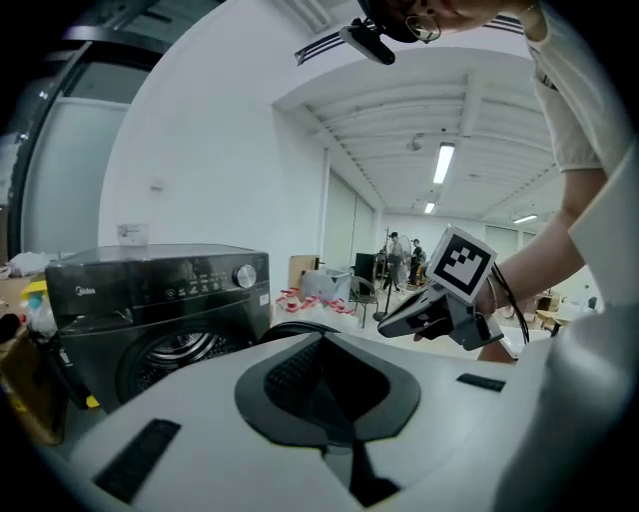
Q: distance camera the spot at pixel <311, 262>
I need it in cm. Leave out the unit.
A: 216.7
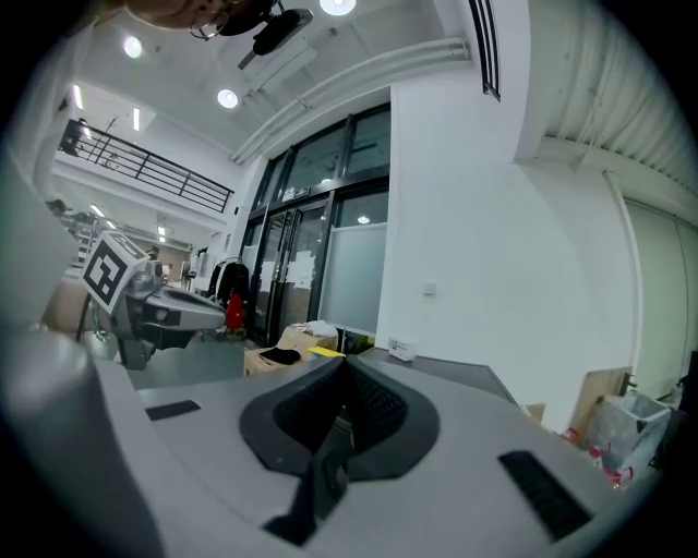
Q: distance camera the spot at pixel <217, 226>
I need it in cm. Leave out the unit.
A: 331.7
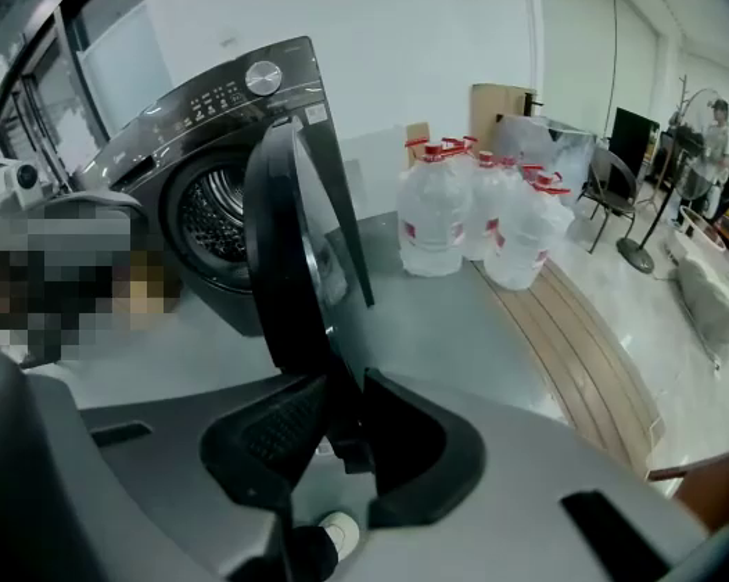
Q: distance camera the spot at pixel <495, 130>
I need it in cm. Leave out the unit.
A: 112.2
